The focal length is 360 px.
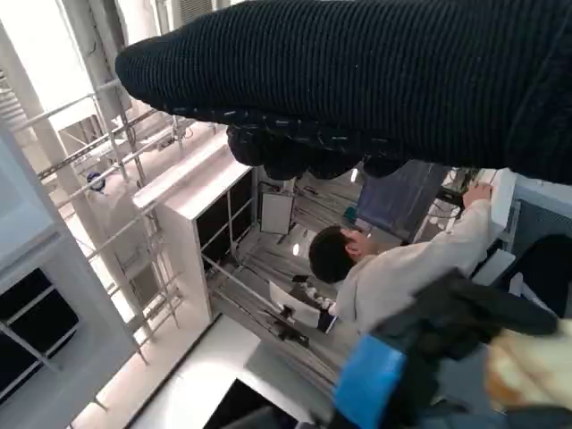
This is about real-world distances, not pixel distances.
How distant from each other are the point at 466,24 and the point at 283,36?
0.04m

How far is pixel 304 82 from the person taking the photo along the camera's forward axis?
7.7cm

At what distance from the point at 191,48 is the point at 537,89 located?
71 millimetres

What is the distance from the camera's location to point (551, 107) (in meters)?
0.06

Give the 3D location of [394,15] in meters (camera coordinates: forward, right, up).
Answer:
(0.070, 0.021, 0.039)

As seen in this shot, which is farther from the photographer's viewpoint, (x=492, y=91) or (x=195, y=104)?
(x=195, y=104)

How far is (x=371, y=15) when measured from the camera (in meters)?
0.07

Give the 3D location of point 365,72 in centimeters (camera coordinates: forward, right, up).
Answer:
(7.3, 1.6, 2.8)

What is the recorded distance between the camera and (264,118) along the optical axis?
8.6 cm

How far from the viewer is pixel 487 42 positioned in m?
0.06

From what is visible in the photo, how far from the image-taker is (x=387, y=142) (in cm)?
7.9

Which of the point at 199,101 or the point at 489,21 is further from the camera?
the point at 199,101

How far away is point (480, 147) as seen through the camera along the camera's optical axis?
2.78 inches

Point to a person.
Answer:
(394, 267)

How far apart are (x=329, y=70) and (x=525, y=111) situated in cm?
3.7

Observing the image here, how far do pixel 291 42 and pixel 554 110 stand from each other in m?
0.05

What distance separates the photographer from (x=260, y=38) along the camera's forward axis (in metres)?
0.08
